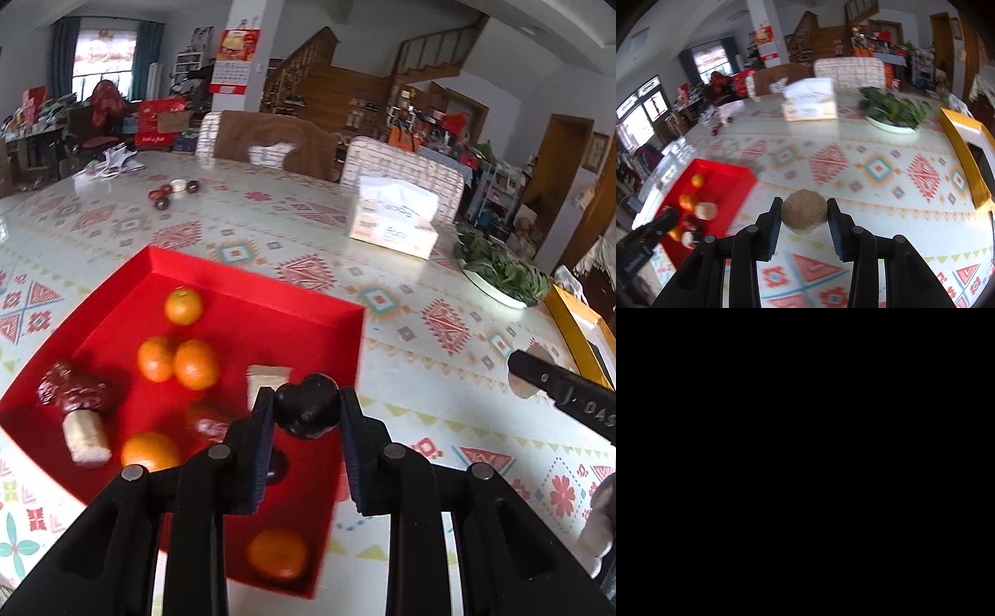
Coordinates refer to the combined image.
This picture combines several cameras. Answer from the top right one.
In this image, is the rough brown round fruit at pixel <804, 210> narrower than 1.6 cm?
no
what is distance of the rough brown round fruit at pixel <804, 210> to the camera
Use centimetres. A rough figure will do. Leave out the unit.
10
